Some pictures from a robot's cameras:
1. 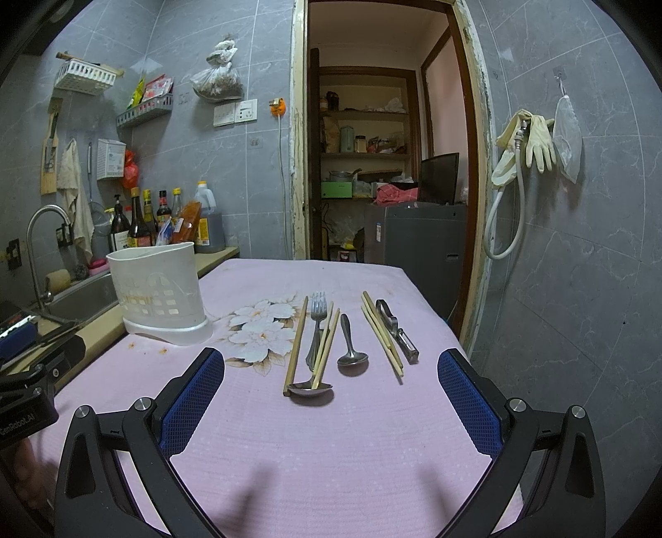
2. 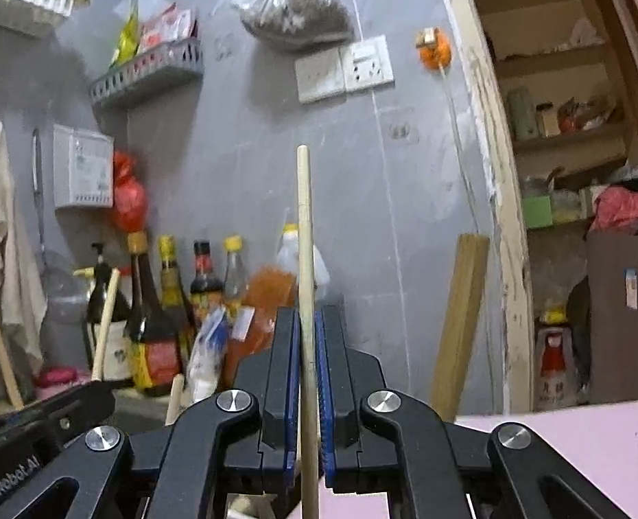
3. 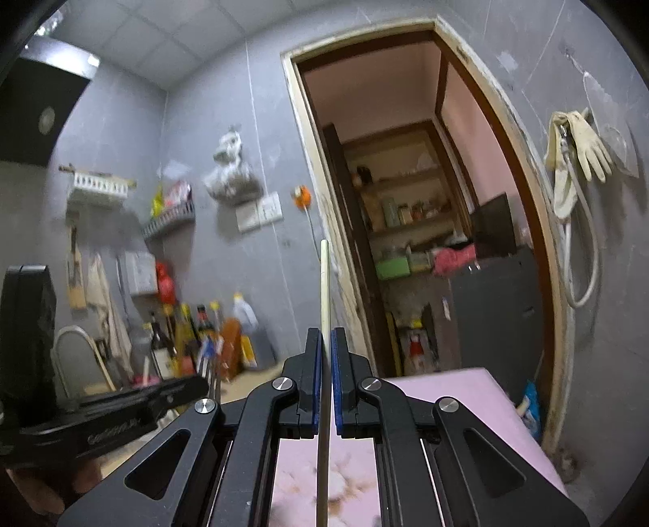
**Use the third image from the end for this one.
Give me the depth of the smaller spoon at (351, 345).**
30.6 cm

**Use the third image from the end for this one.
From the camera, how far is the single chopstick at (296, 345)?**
31.1 cm

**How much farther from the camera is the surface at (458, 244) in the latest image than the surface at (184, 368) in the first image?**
137.7 cm

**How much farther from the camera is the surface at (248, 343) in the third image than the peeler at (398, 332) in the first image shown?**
41.6 cm

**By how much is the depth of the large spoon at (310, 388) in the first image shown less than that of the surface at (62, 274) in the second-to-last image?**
48.4 cm

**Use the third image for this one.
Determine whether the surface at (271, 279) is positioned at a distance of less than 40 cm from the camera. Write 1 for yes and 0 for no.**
0

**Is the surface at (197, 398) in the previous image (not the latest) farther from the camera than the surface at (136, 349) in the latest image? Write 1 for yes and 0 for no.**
0

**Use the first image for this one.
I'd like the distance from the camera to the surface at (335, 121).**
190.5 cm

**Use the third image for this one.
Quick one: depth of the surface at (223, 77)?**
88.2 cm

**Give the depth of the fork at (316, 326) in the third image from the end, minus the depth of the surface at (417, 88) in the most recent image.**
-123.4 cm

